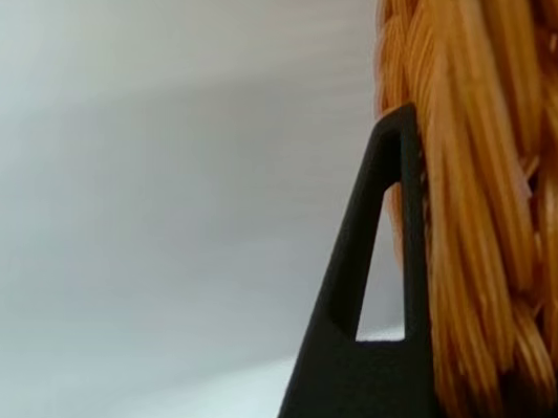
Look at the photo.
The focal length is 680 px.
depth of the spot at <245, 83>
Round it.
0.21 metres

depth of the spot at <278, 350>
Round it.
0.27 metres

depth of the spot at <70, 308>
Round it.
0.24 metres

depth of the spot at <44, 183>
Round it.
0.22 metres

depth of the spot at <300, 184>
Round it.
0.24 metres

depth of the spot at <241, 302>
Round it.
0.25 metres

